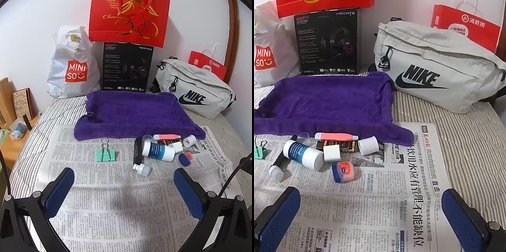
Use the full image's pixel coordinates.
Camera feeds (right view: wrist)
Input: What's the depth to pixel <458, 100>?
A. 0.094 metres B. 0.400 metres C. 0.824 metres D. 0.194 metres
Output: B
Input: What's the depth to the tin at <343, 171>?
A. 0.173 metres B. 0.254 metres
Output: B
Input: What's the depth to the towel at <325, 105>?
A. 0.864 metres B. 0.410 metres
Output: B
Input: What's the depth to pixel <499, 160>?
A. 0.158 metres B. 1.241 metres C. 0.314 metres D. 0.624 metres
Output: C
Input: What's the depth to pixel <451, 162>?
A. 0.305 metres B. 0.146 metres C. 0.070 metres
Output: A
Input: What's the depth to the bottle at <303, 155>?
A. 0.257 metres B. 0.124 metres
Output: A
